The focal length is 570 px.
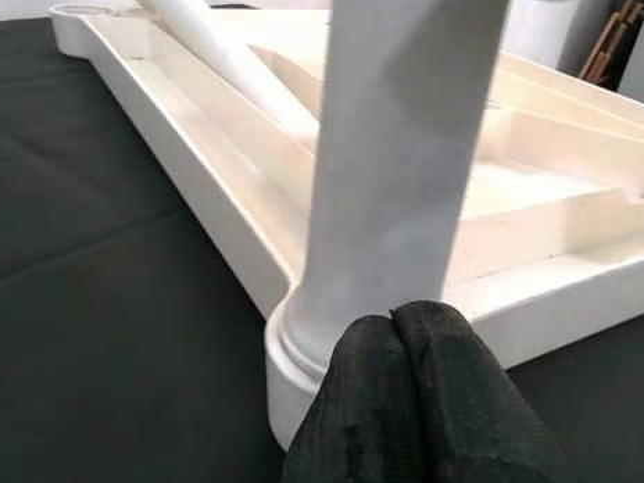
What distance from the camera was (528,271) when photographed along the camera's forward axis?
9.57 inches

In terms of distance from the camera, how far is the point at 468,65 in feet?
0.321

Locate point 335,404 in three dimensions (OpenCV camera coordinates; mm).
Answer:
(2, 20, 68)

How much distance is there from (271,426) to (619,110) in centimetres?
30.6

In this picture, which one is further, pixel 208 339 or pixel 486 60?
pixel 208 339

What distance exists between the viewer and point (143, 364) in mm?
187

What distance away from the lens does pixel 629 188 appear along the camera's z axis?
315 mm

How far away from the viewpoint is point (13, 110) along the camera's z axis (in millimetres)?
369

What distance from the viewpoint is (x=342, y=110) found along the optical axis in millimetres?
106

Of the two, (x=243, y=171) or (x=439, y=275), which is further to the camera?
(x=243, y=171)

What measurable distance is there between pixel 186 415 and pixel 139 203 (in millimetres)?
135

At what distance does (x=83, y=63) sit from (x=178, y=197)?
9.37 inches

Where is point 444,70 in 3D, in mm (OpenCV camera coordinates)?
(21, -29, 97)

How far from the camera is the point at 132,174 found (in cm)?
29.9

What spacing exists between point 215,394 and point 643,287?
0.524 feet

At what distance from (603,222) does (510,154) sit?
0.350 ft

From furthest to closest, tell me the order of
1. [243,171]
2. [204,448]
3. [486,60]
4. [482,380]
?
[243,171] > [204,448] > [486,60] > [482,380]

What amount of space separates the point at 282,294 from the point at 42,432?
78 millimetres

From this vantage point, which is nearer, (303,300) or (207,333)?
(303,300)

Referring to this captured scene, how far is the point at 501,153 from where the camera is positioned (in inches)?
14.07

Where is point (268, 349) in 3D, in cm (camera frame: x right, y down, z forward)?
(-1.3, 2.6, 13.7)

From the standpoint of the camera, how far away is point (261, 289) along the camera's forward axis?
186mm

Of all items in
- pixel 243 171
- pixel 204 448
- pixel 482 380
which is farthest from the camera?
pixel 243 171
